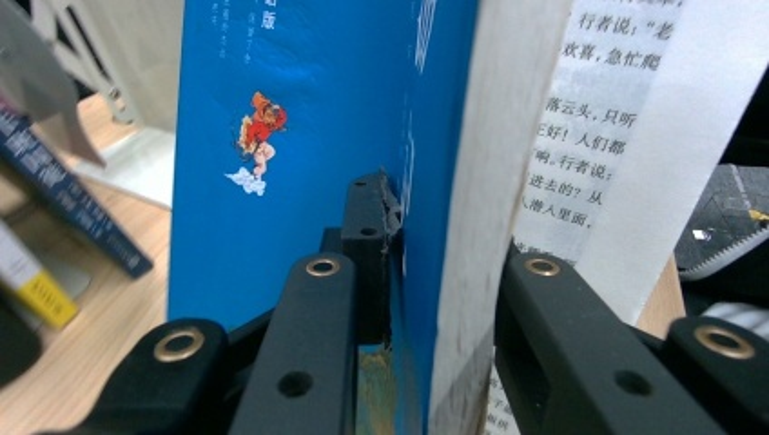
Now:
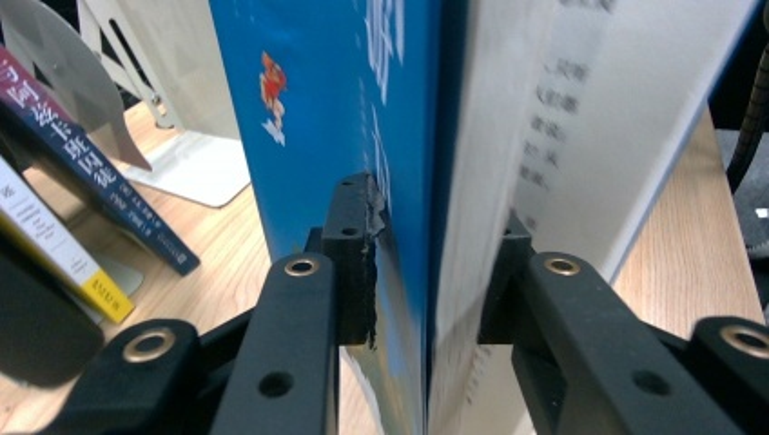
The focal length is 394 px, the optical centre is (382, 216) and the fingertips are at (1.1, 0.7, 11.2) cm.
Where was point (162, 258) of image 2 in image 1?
[112, 260]
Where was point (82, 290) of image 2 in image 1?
[21, 293]
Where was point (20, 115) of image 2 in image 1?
out of view
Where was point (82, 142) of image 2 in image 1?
[28, 137]
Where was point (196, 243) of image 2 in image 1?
[151, 245]
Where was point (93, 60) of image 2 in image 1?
[45, 50]
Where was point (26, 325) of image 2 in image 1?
out of view
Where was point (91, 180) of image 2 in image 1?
[35, 179]
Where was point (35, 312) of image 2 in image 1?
out of view
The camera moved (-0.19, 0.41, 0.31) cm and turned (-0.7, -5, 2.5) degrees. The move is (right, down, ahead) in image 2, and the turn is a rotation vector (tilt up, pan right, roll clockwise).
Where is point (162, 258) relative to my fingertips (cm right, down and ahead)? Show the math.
Same point in image 1: (112, 260)
Lens distortion: small
With the camera's turn undone = (112, 260) rotated by (0.7, 5, -2.5) degrees = (162, 263)
Parallax in y = 263 − 258 = 5 px, too small to triangulate
Depth by eye ≈ 25.2 cm
Right of the camera = (x − centre x) × depth / focal length = (162 − 382) × 25.2 / 394 = -14.1 cm
Down from the camera = (y − centre y) × depth / focal length = (258 − 216) × 25.2 / 394 = 2.7 cm
From the fingertips = (right, down, depth) − fingertips = (-14.1, 2.7, 25.2) − (1.1, 0.7, 11.2) = (-15.2, 2.0, 14.0) cm
Between the fingers? no
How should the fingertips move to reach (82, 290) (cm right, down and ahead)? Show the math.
Same point in image 1: (21, 293)
Lens distortion: small
With the camera's turn undone = (21, 293) rotated by (0.7, 5, -2.5) degrees = (84, 297)
Parallax in y = 297 − 290 = 7 px, too small to triangulate
Depth by eye ≈ 21.8 cm
Right of the camera ≈ -16.8 cm
Down from the camera ≈ 4.2 cm
From the fingertips = (right, down, depth) − fingertips = (-16.8, 4.2, 21.8) − (1.1, 0.7, 11.2) = (-17.9, 3.5, 10.6) cm
Between the fingers? no
